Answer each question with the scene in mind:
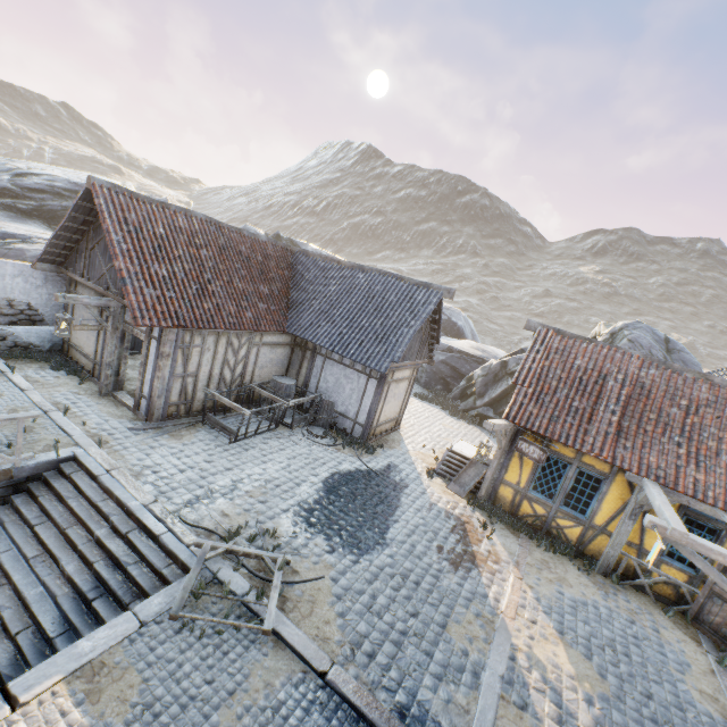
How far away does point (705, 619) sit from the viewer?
8578 mm

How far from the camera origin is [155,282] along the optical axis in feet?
31.7

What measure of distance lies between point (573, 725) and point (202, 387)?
1112 cm

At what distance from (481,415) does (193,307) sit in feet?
49.7

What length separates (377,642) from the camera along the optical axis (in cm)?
600

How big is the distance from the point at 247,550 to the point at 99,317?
25.7 ft

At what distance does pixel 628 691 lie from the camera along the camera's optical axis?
256 inches

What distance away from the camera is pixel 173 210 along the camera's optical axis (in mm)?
11406

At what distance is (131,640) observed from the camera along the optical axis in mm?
5016

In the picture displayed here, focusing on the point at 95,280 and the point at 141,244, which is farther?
the point at 95,280

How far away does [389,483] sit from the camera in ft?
36.1

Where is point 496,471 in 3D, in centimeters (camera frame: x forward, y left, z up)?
(1117, -410, -333)

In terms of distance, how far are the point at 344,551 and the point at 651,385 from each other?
9.64m

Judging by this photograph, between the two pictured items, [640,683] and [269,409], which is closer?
[640,683]

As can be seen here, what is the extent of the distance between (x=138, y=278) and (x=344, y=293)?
684 cm

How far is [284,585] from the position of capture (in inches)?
257

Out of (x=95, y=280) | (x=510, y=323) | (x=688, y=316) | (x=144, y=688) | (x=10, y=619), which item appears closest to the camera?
(x=144, y=688)

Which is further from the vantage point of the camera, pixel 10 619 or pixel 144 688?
pixel 10 619

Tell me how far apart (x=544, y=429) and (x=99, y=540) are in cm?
1064

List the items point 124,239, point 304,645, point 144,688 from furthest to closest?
point 124,239 > point 304,645 > point 144,688

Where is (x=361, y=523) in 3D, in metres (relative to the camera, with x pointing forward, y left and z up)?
(8.84, 0.04, -3.88)

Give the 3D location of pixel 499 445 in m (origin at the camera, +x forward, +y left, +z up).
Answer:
(10.79, -4.03, -2.44)

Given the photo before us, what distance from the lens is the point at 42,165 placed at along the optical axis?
26312 mm
